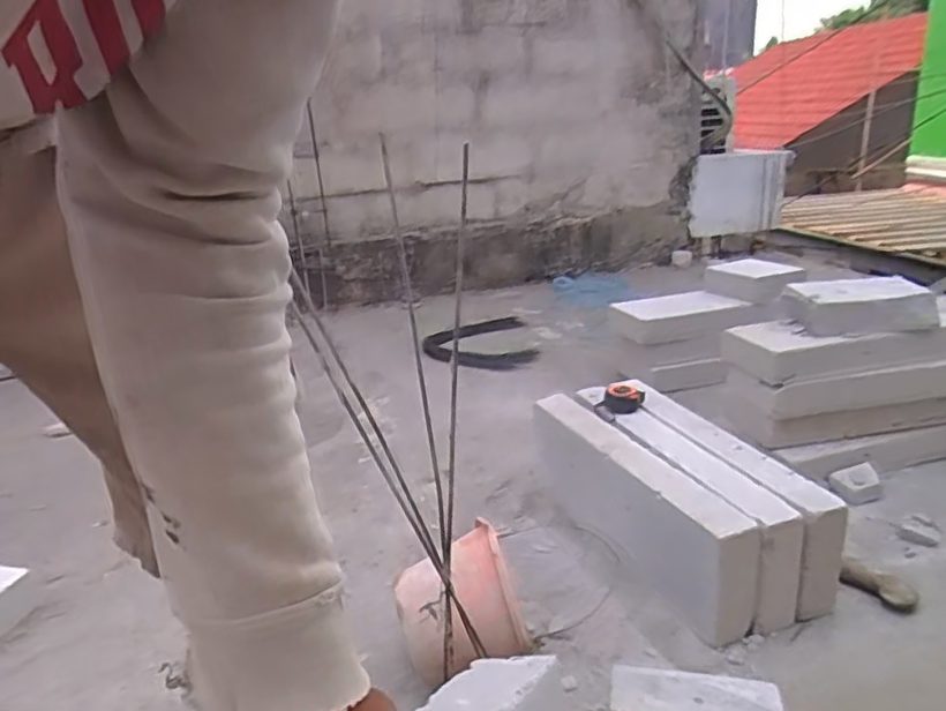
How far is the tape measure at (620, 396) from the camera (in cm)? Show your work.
Edges: (595, 406), (642, 406)
True size ≈ 9.6 cm
Size in pixels = 642 - 595 = 47 px
Focal length ≈ 700 px
Distance from the camera = focal length · true size / size in pixels = 700 · 9.6 / 47 = 143.0 cm
